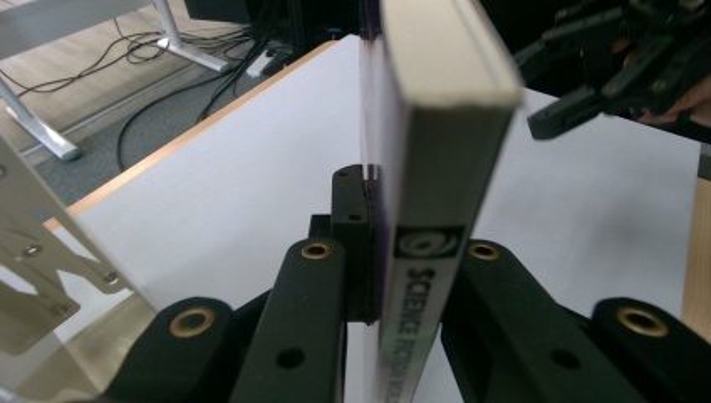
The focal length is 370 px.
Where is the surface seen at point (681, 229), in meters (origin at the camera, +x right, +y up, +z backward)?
(0.307, -0.026, -0.340)

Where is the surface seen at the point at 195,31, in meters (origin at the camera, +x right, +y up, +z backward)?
(-0.936, 0.996, -2.111)

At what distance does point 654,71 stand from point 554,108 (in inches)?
2.24

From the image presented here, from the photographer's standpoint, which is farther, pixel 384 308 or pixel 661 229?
pixel 661 229

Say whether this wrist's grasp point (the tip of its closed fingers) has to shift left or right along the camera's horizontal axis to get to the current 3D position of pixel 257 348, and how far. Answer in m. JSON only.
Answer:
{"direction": "left", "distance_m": 0.024}

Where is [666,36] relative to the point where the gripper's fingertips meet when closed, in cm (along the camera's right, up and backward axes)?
(17.8, 10.7, -10.4)

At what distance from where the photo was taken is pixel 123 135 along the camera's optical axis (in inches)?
59.69

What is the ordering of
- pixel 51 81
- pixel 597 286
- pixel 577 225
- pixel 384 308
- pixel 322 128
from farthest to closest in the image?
1. pixel 51 81
2. pixel 322 128
3. pixel 577 225
4. pixel 597 286
5. pixel 384 308

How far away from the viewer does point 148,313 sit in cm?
29.3

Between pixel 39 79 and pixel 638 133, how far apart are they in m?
2.40

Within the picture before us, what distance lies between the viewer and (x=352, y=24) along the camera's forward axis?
67.82 inches

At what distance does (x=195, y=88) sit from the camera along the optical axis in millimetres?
1744

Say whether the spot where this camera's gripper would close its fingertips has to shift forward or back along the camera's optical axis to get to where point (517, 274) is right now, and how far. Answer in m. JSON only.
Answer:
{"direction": "back", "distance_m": 0.044}

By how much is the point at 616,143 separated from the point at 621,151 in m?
0.01

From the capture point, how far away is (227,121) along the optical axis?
0.46 metres

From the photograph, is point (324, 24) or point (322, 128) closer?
point (322, 128)

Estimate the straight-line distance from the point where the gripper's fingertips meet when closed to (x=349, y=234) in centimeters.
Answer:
3.0

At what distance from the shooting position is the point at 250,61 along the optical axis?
1.90 m

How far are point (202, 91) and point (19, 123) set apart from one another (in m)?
0.76

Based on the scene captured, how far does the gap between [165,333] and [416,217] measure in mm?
44

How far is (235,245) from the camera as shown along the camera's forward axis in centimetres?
33.8

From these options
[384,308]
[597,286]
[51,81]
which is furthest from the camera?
[51,81]

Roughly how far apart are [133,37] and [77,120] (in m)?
0.76

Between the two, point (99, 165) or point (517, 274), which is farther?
point (99, 165)

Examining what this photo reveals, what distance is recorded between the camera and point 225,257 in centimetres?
33.0

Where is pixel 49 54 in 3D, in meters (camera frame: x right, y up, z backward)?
(-1.660, 0.798, -1.958)

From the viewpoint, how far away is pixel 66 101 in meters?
1.68
